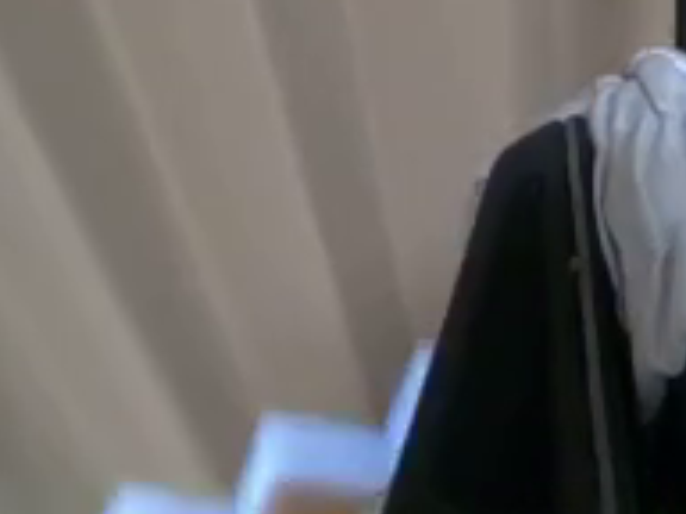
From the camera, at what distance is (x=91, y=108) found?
92.6 centimetres

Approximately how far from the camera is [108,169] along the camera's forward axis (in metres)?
0.958

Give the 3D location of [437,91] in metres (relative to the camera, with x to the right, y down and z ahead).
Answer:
(0.084, -0.148, 1.032)

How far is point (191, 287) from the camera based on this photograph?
1.079 m

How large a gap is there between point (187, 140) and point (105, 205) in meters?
0.082

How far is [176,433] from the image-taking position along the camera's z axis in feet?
3.738

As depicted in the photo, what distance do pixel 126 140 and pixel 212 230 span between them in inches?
4.87

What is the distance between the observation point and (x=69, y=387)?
1.086 meters

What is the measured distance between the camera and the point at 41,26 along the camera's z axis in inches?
34.01

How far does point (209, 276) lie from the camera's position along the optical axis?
42.71 inches

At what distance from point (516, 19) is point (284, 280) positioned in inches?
12.45

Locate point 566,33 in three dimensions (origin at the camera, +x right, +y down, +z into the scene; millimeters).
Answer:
(201, -204, 1039)

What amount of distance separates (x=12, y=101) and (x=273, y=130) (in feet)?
0.670

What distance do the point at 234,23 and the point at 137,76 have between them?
9.3 centimetres

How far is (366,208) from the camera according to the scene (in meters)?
1.093

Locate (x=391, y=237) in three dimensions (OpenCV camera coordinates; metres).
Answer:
(0.047, -0.020, 1.133)

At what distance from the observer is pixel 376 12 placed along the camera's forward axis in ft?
3.180
